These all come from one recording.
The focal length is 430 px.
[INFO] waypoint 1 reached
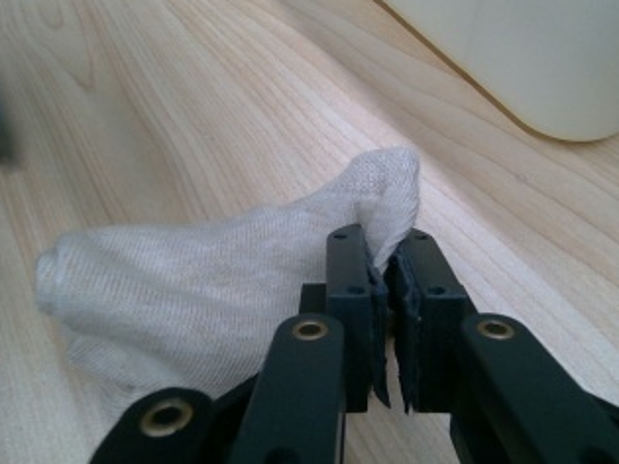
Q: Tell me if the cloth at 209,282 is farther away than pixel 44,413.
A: No.
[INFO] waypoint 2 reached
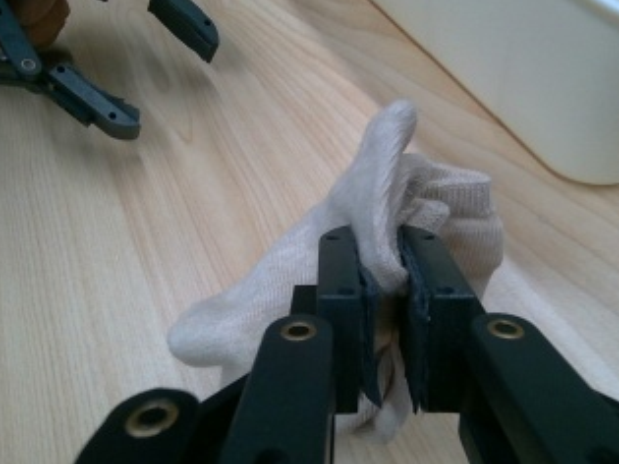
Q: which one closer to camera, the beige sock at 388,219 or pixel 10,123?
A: The beige sock at 388,219.
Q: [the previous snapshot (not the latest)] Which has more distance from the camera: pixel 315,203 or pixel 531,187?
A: Pixel 531,187.
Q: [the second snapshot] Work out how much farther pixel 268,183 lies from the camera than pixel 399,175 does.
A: 10.3 cm.
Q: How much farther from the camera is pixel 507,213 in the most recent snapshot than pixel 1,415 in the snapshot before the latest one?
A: 5.3 cm.
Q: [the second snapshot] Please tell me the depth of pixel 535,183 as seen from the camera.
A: 17.3 cm.
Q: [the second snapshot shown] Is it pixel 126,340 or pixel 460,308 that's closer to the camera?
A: Pixel 460,308.
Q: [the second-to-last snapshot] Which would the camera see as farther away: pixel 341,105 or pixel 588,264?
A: Pixel 341,105.
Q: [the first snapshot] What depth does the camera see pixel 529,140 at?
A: 15.3 cm.
